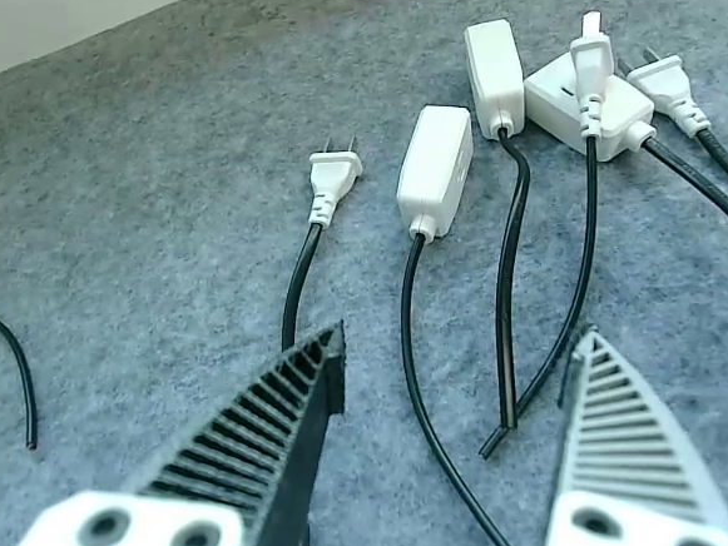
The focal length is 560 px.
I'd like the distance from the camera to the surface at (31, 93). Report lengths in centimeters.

around 36.7 cm

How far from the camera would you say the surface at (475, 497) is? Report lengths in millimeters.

around 177 mm

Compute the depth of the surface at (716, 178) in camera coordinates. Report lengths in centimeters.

around 21.5 cm

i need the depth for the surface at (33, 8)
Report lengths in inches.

around 14.4 in

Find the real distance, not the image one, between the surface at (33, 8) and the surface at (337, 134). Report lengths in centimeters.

around 24.2 cm

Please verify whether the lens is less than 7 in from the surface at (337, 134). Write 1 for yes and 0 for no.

0

